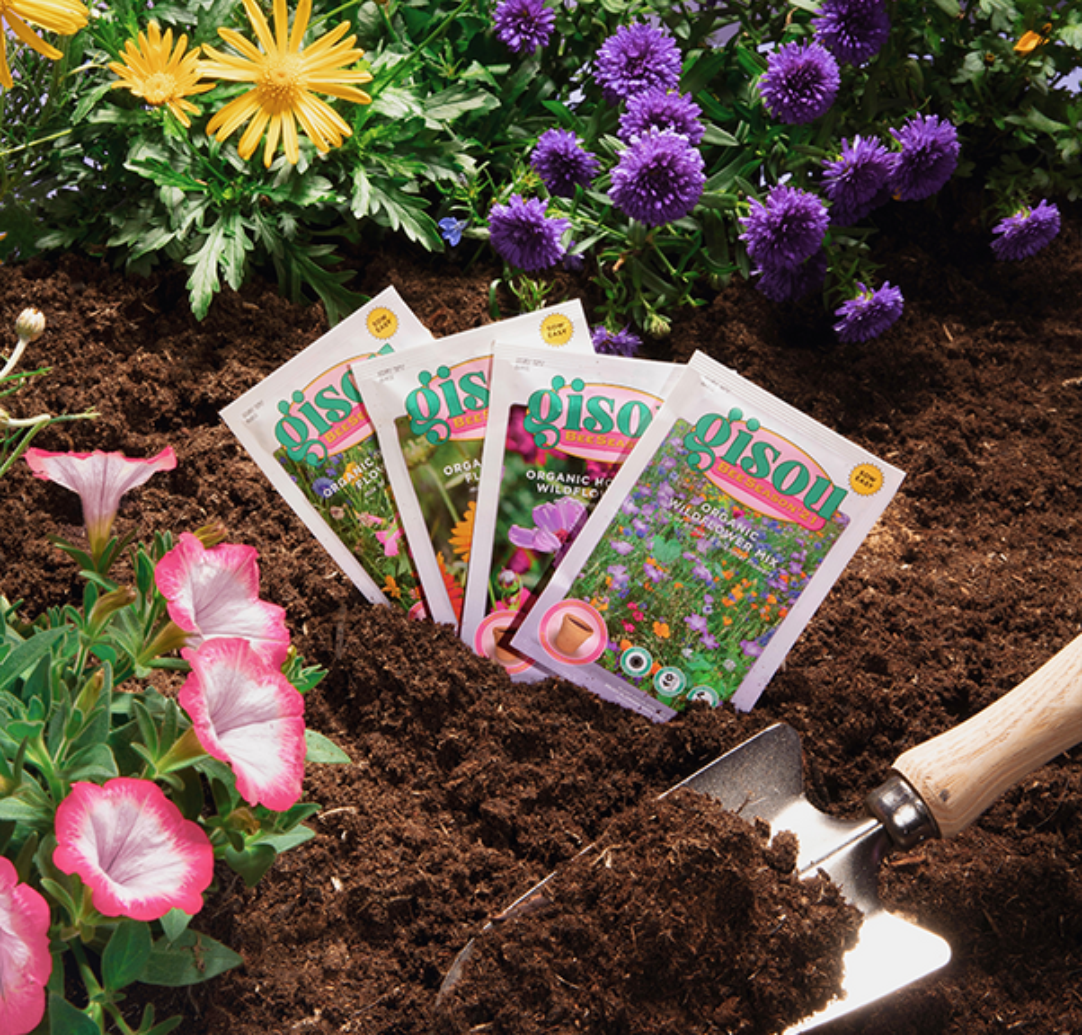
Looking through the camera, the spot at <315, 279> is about 23.2 inches away.
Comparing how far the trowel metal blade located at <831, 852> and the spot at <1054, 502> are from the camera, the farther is the spot at <1054, 502>.
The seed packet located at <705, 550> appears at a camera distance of 21.2 inches.
